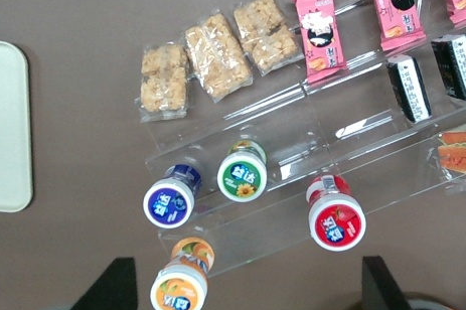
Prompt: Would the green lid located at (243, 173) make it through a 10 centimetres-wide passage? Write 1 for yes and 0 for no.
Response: 1

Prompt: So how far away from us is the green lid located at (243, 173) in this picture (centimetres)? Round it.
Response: 44

